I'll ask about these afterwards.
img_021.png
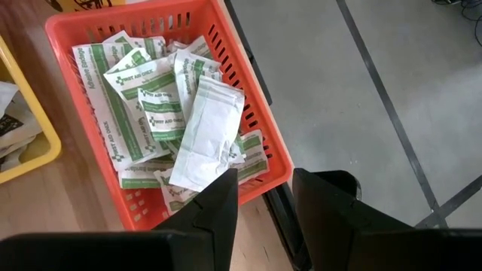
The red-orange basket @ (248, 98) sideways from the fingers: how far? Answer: left 0.3 inches
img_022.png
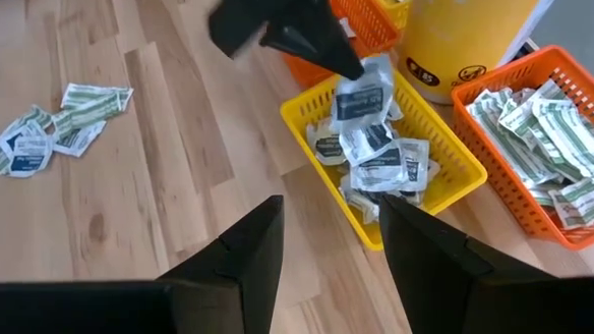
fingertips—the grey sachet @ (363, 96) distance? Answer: approximately 5.9 inches
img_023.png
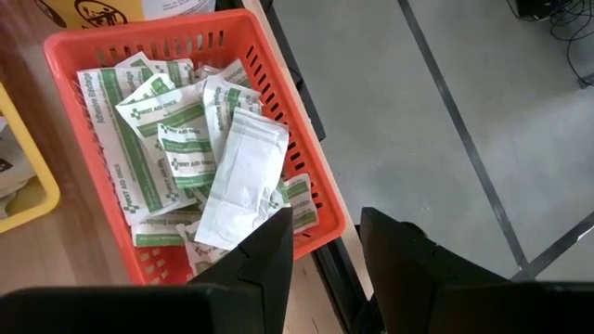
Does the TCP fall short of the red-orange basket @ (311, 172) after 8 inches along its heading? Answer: no
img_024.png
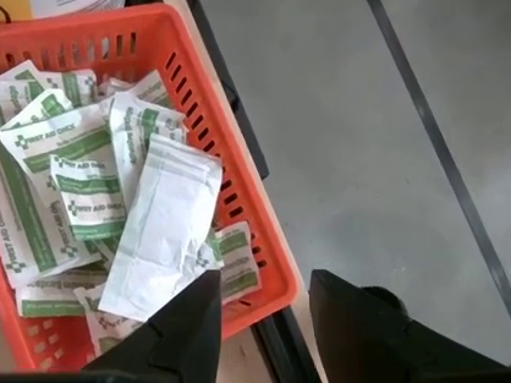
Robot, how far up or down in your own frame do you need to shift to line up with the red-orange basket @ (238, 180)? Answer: up 0.2 inches
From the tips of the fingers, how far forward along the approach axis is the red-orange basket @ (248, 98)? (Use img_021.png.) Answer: approximately 3.4 inches
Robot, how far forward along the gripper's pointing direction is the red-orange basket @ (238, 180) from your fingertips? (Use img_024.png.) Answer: approximately 3.3 inches
